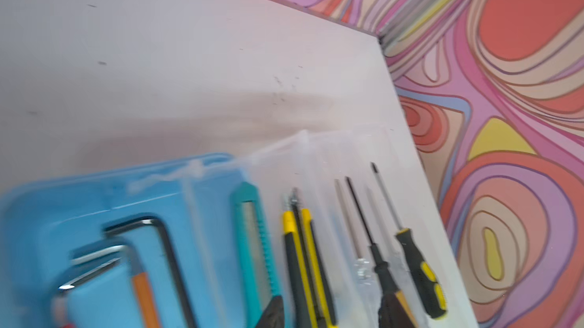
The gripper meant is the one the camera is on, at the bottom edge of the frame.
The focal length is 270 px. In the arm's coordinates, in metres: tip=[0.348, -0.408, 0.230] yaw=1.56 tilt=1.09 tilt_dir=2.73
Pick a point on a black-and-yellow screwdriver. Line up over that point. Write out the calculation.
Black-and-yellow screwdriver: pixel (424, 278)
Going straight down, the gripper lands at: (190, 313)
Offset right in the image: about 0.179 m
Offset up in the image: about 0.027 m
Image right, in the arm's axes = (cos(yaw), sin(yaw)) = (cos(1.56), sin(1.56)) = (0.011, 1.000)
Image up, in the arm's axes = (-sin(yaw), cos(yaw)) = (-1.000, 0.011)
Move = offset right * image right + offset up * image up = 0.179 * (0.011, 1.000) + 0.027 * (-1.000, 0.011) = (-0.025, 0.179) m
Target = tip + move = (0.348, -0.408) + (-0.025, 0.179) = (0.323, -0.229) m
Distance to move = sqrt((-0.025)^2 + 0.179^2) = 0.181 m
Already lined up (within 0.02 m)? 0.181 >= 0.02, so no
